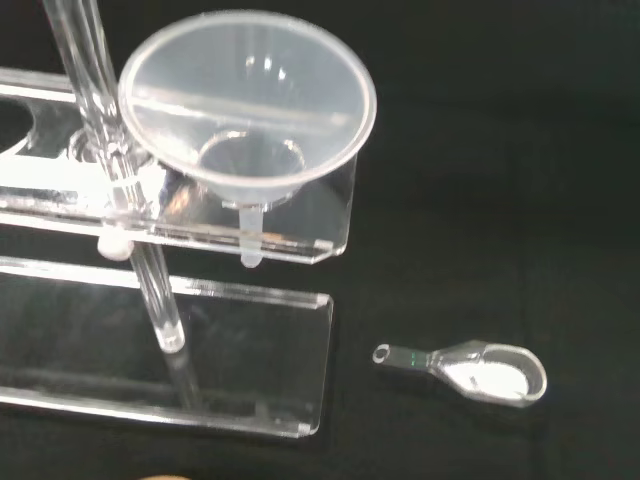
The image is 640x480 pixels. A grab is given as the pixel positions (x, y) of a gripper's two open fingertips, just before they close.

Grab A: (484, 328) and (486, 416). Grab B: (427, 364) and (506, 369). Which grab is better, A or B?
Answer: A

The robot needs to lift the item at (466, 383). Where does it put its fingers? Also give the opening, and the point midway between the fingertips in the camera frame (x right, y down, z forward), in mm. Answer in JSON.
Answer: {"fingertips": [[482, 338], [487, 405]], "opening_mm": 46, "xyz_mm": [102, 81, 386]}

